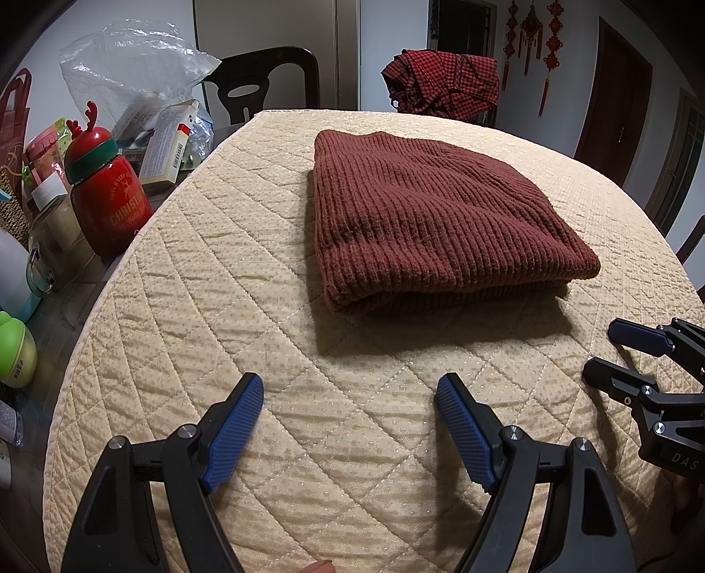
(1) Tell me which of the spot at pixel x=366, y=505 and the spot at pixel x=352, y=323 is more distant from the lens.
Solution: the spot at pixel x=352, y=323
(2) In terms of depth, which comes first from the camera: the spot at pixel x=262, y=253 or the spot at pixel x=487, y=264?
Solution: the spot at pixel x=487, y=264
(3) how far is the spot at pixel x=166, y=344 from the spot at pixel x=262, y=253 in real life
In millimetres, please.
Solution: 84 millimetres
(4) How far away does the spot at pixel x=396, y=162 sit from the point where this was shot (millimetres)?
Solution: 175 millimetres
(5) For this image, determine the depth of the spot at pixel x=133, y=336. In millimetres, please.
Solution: 126 millimetres
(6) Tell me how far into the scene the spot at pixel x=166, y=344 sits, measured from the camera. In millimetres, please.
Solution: 124 millimetres
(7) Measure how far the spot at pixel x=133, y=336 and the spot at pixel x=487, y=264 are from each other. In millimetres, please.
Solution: 203 millimetres
